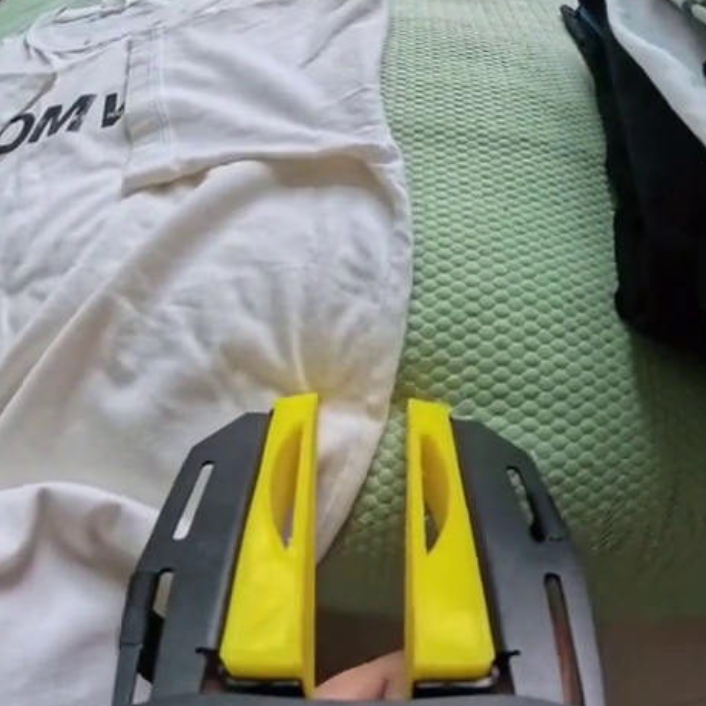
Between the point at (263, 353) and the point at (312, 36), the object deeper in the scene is the point at (312, 36).
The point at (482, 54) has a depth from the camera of 28.5 centimetres.
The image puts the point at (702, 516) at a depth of 15.3 centimetres.
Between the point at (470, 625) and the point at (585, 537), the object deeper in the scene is the point at (585, 537).
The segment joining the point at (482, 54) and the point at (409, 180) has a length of 16.6 centimetres.
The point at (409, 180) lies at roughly 22.5 centimetres from the camera.
